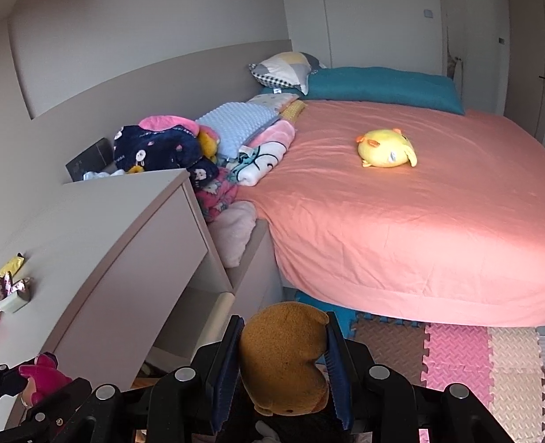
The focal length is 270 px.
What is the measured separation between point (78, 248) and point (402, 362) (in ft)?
3.173

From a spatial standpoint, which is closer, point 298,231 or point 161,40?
point 298,231

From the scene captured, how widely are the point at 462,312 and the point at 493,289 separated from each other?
5.86 inches

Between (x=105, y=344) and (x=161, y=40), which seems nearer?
(x=105, y=344)

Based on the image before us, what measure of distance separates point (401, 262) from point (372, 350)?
35.1 cm

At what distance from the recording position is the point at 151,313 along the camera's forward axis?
375 mm

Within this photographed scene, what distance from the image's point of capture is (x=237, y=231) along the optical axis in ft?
2.413

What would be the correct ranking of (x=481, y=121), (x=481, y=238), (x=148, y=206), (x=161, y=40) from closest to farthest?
1. (x=148, y=206)
2. (x=481, y=238)
3. (x=161, y=40)
4. (x=481, y=121)

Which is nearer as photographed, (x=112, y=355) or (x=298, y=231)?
(x=112, y=355)

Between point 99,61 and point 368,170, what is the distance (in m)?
0.995

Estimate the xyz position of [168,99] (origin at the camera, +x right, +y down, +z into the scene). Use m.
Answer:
(-0.432, -0.520, 0.998)

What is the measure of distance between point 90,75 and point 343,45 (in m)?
2.465

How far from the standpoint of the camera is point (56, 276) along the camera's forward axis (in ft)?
0.902

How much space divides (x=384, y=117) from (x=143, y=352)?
58.58 inches

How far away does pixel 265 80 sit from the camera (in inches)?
65.80

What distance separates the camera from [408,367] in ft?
2.459

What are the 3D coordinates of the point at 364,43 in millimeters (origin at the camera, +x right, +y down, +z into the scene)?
(888, -1827, 2200)

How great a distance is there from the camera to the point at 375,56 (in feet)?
7.379

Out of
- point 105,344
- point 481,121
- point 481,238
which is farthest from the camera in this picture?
point 481,121

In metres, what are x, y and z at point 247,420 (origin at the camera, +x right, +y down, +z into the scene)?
(-0.082, 0.595, 0.659)

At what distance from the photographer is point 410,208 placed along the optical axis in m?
0.701

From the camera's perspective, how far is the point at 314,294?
921mm

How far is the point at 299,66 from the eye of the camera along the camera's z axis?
5.510 feet
